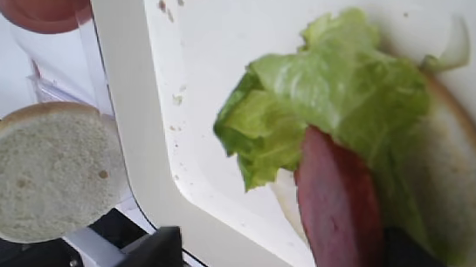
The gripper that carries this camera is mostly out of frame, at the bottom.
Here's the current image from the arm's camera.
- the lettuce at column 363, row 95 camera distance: 11.1 centimeters
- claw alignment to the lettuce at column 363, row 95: right 2.2 centimeters / up 4.5 centimeters
